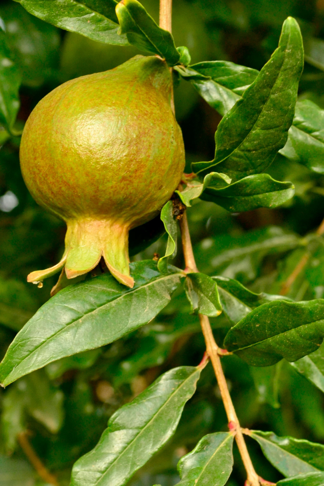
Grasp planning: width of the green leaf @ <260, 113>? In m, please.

0.018 m

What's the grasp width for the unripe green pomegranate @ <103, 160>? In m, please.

0.050 m

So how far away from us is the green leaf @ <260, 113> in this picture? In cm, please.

22.3 cm

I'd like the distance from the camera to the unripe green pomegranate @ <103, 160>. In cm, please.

21.3 cm

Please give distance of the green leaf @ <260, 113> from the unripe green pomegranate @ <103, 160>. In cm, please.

5.2 cm

